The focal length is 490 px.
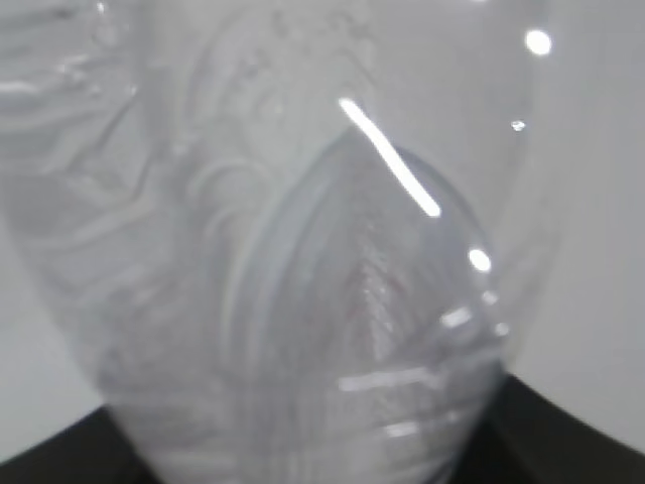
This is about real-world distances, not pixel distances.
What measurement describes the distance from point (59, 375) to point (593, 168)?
1.163 ft

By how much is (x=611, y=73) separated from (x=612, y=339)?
0.190 m

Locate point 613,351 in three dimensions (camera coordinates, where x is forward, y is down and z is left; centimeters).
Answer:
(29.0, 7.4, -16.8)

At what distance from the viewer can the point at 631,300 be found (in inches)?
11.80

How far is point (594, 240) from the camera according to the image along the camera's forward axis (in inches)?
12.32

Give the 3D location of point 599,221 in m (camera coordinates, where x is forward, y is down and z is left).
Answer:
(0.317, -0.001, -0.174)

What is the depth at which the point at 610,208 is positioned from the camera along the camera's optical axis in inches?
12.59

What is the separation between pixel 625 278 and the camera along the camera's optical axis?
0.998 ft

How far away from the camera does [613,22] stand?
0.369m

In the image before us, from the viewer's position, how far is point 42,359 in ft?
0.944

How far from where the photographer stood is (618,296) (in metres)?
0.300

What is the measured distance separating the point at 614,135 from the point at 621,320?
125 millimetres

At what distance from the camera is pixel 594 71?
0.358 m

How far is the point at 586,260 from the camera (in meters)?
0.308

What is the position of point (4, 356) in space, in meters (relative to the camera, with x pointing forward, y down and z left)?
(0.290, 0.078, 0.187)
